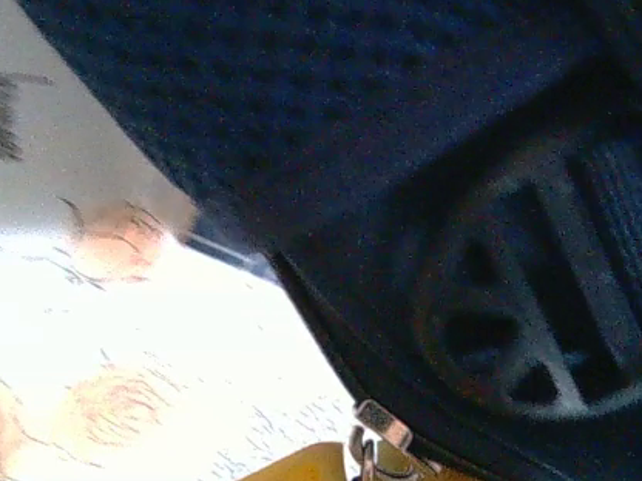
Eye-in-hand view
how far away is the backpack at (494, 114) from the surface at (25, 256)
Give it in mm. approx 98mm
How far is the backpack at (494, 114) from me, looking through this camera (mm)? The camera is 66mm from the backpack at (494, 114).
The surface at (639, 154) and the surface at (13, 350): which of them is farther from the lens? The farther one is the surface at (13, 350).
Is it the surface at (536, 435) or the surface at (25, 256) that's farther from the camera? The surface at (25, 256) lies farther out.
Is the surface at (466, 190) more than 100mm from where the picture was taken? No.
